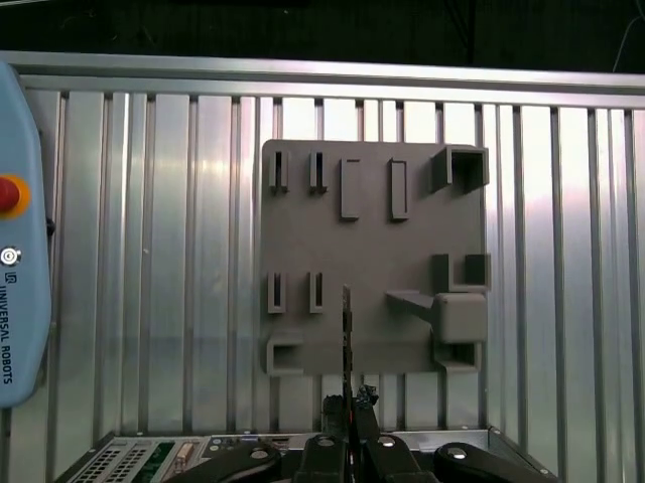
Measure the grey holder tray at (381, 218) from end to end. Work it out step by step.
True size ~ 21.4 cm
Edge pixels: (375, 143), (375, 371)
Apparent size = 371 - 143 = 228 px
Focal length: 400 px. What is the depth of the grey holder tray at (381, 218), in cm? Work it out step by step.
Depth = focal length * true size / apparent size = 400 * 21.4 / 228 = 37.5 cm
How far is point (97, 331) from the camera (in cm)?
35.9
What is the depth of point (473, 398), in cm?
37.8
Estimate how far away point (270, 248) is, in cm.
36.6
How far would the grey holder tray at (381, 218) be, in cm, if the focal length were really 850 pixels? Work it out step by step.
Depth = focal length * true size / apparent size = 850 * 21.4 / 228 = 79.8 cm
